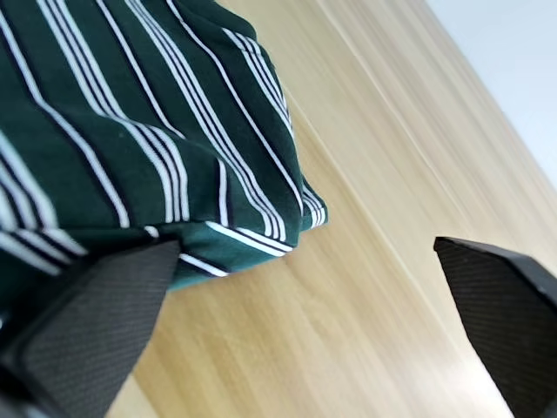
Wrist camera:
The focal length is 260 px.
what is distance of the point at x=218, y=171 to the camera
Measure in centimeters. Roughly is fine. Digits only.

12

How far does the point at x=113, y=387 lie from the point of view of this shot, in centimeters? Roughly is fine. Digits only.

8

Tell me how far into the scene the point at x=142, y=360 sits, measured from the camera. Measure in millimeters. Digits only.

85

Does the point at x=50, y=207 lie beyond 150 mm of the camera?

No.

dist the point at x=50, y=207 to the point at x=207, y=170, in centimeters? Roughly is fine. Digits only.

6

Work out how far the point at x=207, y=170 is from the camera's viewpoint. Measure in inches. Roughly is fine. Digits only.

5

